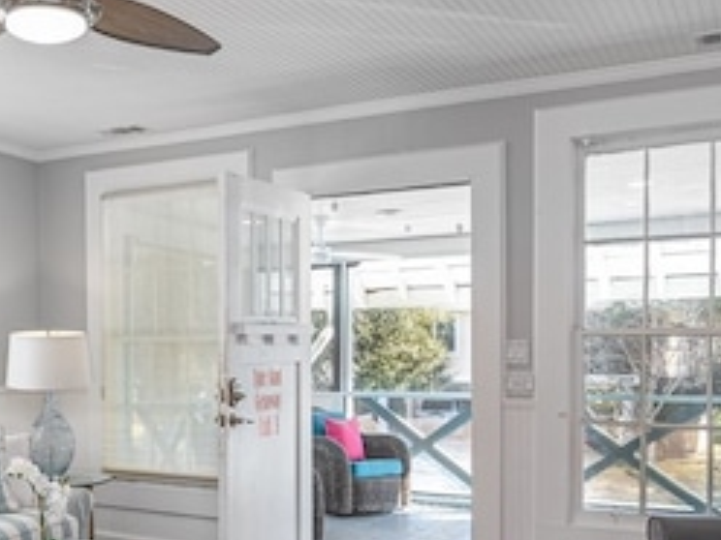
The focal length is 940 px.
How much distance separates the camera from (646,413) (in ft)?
14.6

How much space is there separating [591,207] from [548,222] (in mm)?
191

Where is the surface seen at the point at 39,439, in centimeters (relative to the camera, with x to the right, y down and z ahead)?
(-166, 88, 467)

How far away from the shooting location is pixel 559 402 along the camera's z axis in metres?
4.51

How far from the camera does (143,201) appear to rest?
5.40 meters

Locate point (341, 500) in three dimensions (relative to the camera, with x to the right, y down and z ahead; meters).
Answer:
(-0.14, 1.71, 6.99)

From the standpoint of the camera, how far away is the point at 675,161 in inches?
178

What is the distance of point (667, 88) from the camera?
4507mm

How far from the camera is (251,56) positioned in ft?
13.4

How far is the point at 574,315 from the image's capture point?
4537 millimetres

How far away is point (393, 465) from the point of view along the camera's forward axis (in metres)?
7.32

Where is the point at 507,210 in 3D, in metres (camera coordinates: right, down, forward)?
(0.64, -0.26, 4.68)

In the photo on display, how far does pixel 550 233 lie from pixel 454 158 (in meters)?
0.58

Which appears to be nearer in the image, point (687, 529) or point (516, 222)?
point (687, 529)

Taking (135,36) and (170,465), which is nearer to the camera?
(135,36)

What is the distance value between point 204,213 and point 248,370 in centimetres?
122

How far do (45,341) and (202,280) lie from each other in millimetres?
968

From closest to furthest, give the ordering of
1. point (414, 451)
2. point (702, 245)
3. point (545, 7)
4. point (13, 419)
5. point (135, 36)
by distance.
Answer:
point (135, 36), point (545, 7), point (702, 245), point (13, 419), point (414, 451)

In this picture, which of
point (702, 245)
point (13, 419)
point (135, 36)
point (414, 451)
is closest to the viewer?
point (135, 36)

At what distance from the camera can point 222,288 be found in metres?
4.29

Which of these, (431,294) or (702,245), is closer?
(702,245)

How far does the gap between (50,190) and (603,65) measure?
3.09 m

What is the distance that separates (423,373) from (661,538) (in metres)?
5.52
